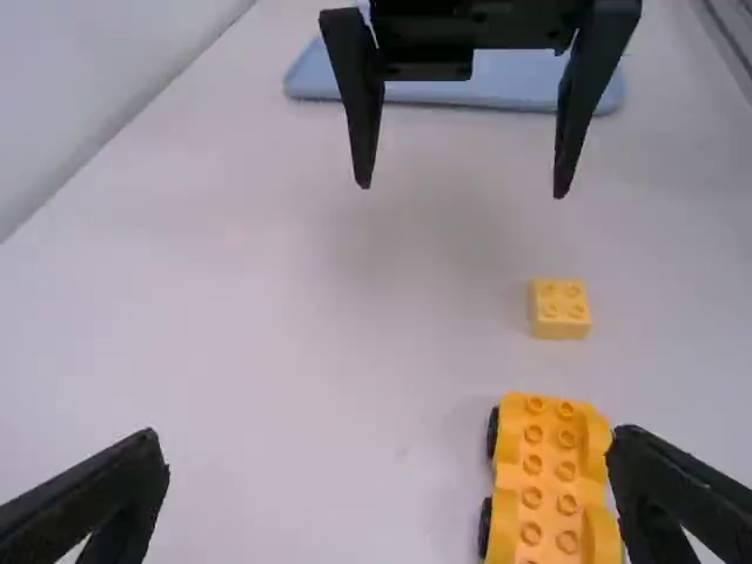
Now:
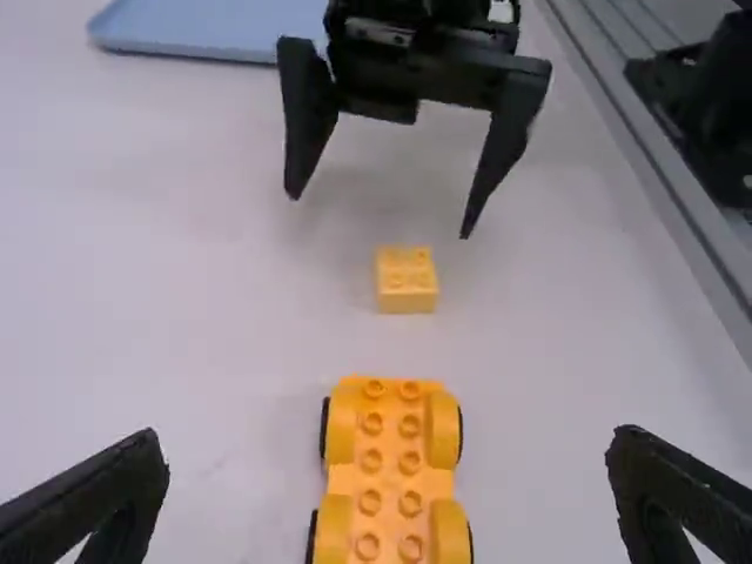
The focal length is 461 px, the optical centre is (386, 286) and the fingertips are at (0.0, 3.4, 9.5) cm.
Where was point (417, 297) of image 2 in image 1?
[571, 326]
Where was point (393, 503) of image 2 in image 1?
[551, 502]
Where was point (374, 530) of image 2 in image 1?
[536, 521]
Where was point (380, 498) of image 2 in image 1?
[540, 496]
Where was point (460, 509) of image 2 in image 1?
[611, 517]
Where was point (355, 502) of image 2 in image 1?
[520, 496]
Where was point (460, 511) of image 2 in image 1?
[611, 519]
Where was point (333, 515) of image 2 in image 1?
[502, 503]
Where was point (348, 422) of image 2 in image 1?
[514, 430]
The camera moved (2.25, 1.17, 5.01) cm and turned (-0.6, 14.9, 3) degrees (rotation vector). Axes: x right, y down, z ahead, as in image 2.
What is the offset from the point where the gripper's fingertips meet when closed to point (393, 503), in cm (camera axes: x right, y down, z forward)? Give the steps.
Match in image 1: (551, 502)
Lens distortion: too large to triangulate
Depth by eye ~ 17.8 cm
Right of the camera = (x - centre x) * depth / focal length = (393 - 386) * 17.8 / 461 = 0.3 cm
Down from the camera = (y - centre y) * depth / focal length = (503 - 286) * 17.8 / 461 = 8.4 cm
From the fingertips = (right, down, depth) - fingertips = (0.3, 8.4, 17.8) - (0.0, 3.4, 9.5) = (0.3, 5.0, 8.3) cm
Between the fingers? no
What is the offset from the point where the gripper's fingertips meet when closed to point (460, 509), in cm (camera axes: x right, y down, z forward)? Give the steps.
Match in image 1: (611, 517)
Lens distortion: small, but there's too little parallax to triangulate reliably
Depth by eye ~ 17.4 cm
Right of the camera = (x - centre x) * depth / focal length = (460 - 386) * 17.4 / 461 = 2.8 cm
Down from the camera = (y - centre y) * depth / focal length = (509 - 286) * 17.4 / 461 = 8.4 cm
From the fingertips = (right, down, depth) - fingertips = (2.8, 8.4, 17.4) - (0.0, 3.4, 9.5) = (2.8, 5.0, 7.9) cm
Between the fingers? no
